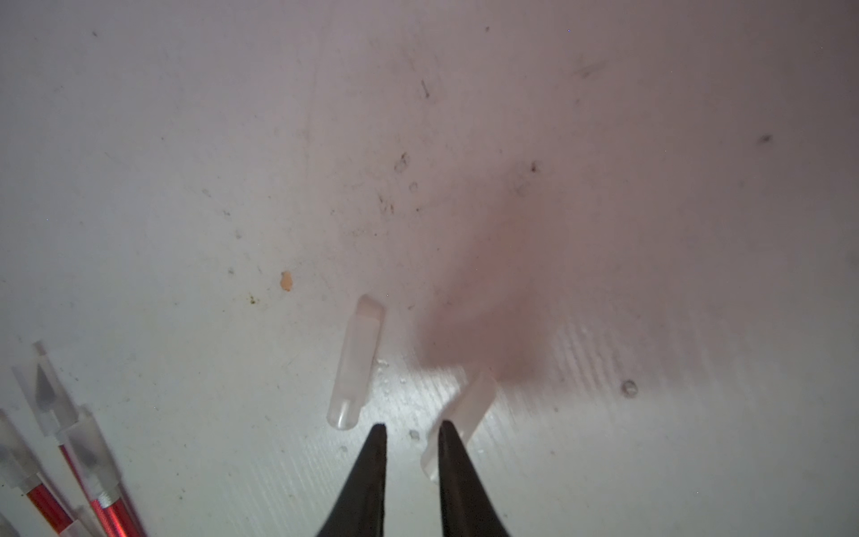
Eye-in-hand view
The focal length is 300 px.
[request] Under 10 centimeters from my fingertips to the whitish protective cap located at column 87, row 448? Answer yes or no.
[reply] No.
